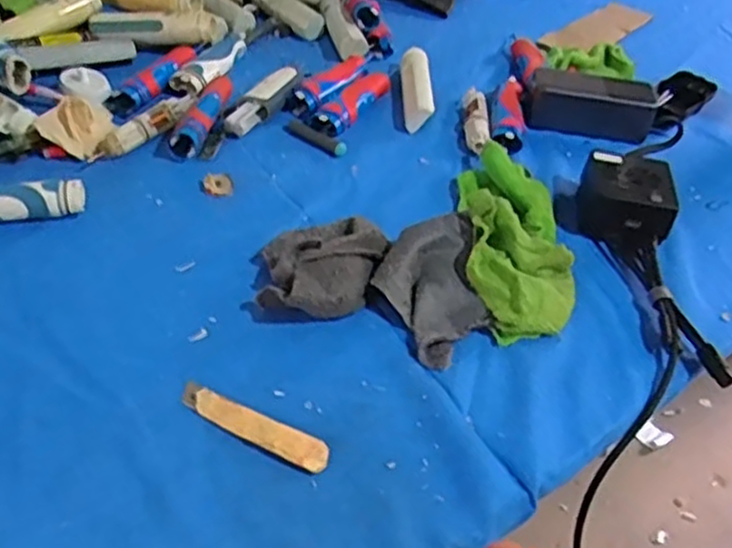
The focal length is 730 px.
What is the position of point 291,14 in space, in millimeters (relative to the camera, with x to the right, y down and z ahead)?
(-90, -313, 877)

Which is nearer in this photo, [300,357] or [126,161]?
[300,357]

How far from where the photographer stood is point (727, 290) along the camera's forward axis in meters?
0.61

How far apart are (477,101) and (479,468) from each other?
17.36 inches

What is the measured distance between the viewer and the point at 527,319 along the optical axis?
21.31 inches

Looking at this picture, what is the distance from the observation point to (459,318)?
55.8 cm

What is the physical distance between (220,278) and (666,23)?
786 mm

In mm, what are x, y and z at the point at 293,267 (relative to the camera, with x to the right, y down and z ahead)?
(-55, -5, 549)

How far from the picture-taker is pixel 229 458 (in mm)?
455

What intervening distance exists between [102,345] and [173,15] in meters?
0.44

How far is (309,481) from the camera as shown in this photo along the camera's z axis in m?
0.45

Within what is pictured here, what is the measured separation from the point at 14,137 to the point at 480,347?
0.46 meters

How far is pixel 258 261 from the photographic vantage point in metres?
0.59

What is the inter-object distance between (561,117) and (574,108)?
1.6 cm

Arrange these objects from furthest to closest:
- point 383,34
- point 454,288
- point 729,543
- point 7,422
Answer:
point 729,543 → point 383,34 → point 454,288 → point 7,422

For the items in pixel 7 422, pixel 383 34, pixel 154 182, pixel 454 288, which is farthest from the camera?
pixel 383 34

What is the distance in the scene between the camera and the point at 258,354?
521mm

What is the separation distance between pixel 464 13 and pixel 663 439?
788 mm

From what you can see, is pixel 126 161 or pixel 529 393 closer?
pixel 529 393

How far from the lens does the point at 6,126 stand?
66.5 centimetres

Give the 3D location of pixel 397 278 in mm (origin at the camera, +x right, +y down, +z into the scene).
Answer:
(24, 3, 557)

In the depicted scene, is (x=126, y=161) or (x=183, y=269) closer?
(x=183, y=269)

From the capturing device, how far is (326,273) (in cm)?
54.2
